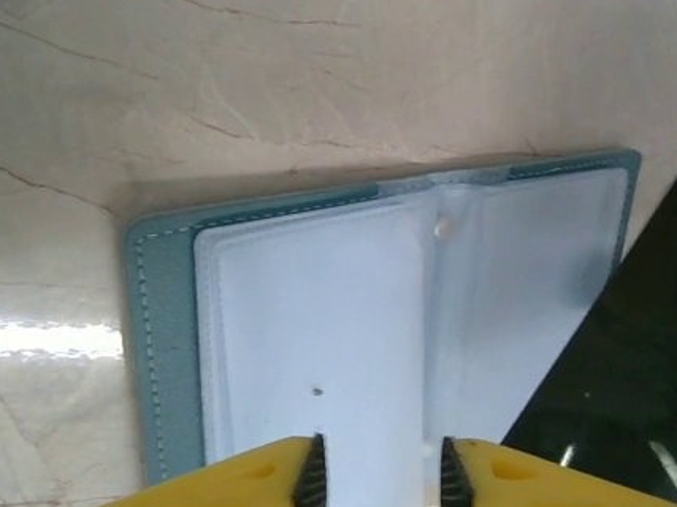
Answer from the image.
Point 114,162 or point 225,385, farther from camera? point 225,385
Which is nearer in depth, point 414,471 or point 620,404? point 620,404
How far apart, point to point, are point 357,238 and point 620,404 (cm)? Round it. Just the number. 7
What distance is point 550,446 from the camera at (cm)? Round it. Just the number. 15
